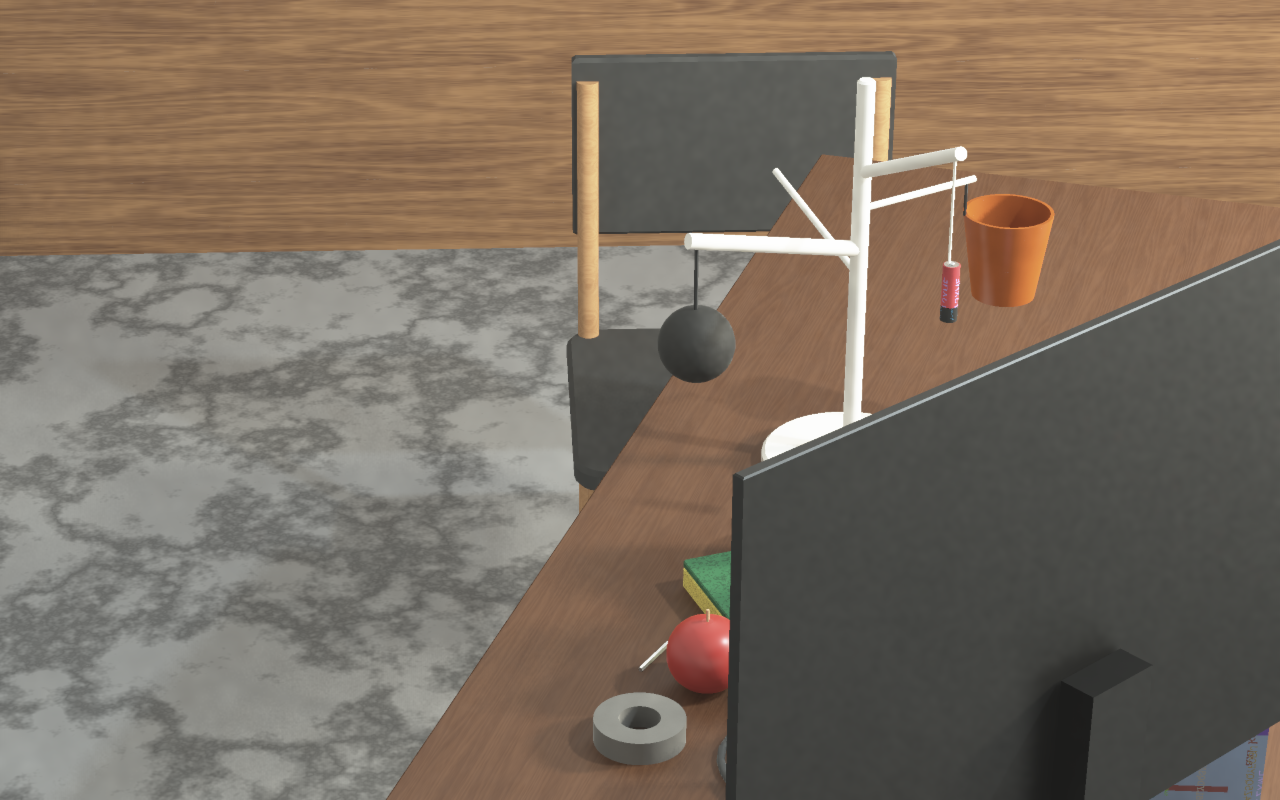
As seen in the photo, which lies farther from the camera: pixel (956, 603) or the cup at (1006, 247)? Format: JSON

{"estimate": "cup at (1006, 247)"}

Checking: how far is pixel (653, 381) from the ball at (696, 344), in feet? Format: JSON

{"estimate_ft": 4.2}

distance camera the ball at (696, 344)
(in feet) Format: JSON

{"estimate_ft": 7.7}

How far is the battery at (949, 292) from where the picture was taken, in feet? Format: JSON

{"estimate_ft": 7.5}

